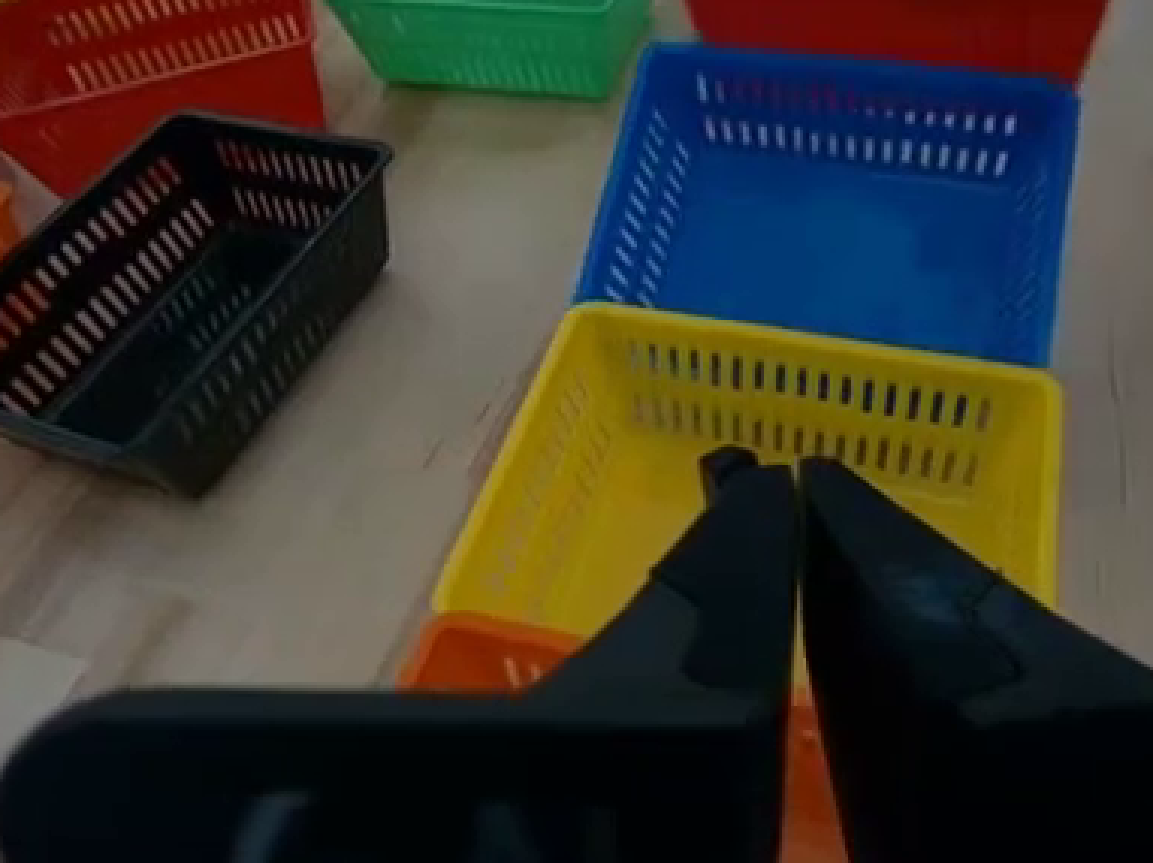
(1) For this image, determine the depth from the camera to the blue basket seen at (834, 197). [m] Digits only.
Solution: 0.411
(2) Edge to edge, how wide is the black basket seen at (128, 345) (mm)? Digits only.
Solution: 155
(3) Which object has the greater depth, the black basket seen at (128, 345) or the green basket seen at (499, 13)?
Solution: green basket
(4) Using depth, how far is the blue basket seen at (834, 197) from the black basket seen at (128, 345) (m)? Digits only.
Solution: 0.299
